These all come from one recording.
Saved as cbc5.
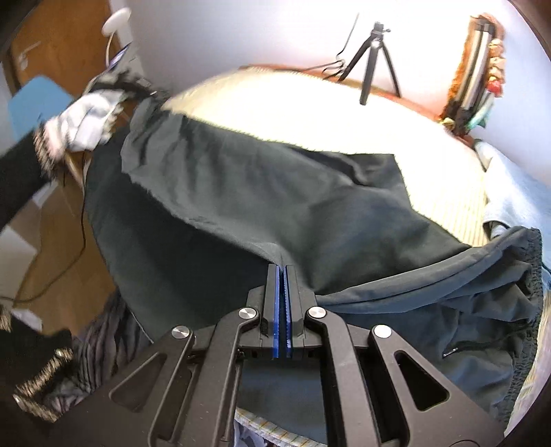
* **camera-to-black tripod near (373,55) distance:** 30 cm.
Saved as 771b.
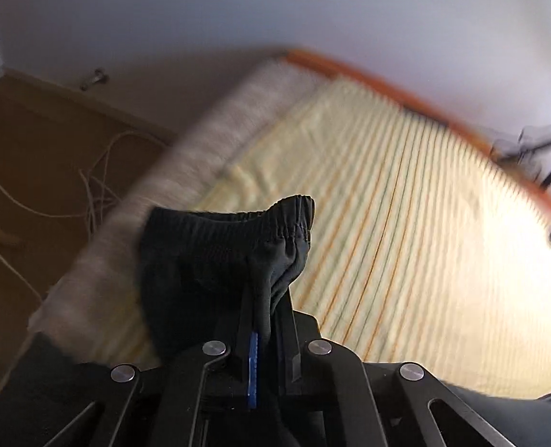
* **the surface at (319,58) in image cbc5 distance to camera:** 46 cm.
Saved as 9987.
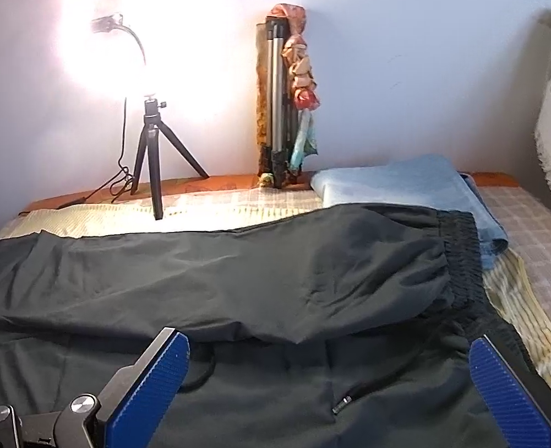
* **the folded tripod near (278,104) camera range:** 54 cm.
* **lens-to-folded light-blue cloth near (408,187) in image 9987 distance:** 50 cm.
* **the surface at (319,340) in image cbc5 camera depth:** 7 cm.
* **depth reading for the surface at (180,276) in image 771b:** 14 cm.
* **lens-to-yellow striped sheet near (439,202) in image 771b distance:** 25 cm.
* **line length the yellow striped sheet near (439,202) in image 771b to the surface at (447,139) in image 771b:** 13 cm.
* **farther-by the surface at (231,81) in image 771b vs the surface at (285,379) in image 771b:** 42 cm.
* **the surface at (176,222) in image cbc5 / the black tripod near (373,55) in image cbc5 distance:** 46 cm.
